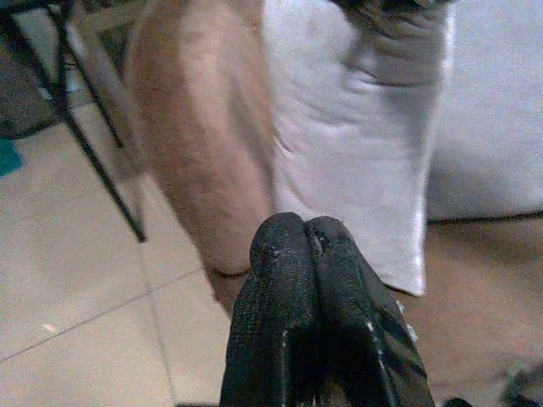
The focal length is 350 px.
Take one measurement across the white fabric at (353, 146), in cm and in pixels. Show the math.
Actual size: about 18.2 cm
Edges: (276, 142), (430, 150)
Apparent size = sqrt((430 - 276)^2 + (150 - 142)^2) = 154 px
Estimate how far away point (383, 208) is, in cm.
41.2
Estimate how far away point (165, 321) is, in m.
0.89
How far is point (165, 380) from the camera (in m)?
0.81
